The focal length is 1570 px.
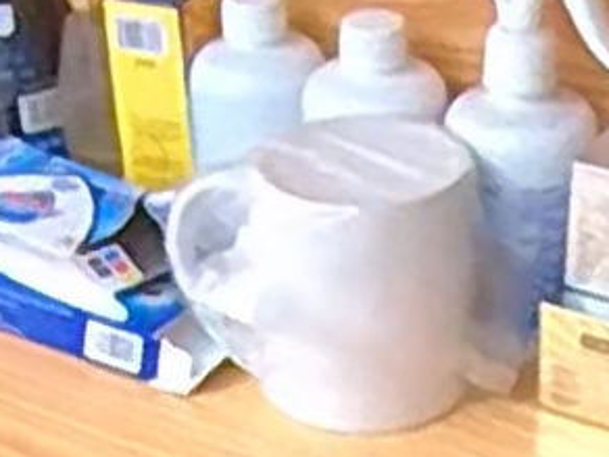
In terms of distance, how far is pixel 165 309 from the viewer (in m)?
0.643

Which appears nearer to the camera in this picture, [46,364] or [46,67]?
[46,364]

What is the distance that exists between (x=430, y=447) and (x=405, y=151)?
11.1 centimetres

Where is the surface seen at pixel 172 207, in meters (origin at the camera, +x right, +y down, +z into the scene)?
(-0.052, -0.008, 0.618)

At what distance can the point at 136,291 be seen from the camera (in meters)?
0.638

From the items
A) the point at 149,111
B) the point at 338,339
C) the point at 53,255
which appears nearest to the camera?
the point at 338,339

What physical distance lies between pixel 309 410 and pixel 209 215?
0.273 ft

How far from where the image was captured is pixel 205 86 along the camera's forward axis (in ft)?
2.217

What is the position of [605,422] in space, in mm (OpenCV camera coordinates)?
(111, 72, 584)

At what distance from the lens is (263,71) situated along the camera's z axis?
2.210 feet

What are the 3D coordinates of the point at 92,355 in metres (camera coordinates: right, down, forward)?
(-0.086, 0.052, 0.637)

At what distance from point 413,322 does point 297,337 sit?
0.146 feet

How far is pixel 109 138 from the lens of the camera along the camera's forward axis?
2.400 feet

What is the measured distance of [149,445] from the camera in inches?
23.22

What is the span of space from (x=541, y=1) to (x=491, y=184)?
0.229 ft

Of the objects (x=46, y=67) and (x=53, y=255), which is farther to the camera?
(x=46, y=67)

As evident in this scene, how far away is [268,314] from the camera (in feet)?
1.844

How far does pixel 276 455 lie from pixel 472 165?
12.9 cm

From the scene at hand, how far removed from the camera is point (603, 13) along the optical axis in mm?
579

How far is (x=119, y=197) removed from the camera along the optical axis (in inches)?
26.81

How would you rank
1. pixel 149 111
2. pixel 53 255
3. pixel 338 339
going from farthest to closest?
pixel 149 111
pixel 53 255
pixel 338 339

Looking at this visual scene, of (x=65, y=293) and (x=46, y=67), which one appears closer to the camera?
(x=65, y=293)

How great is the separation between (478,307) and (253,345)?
3.59 inches
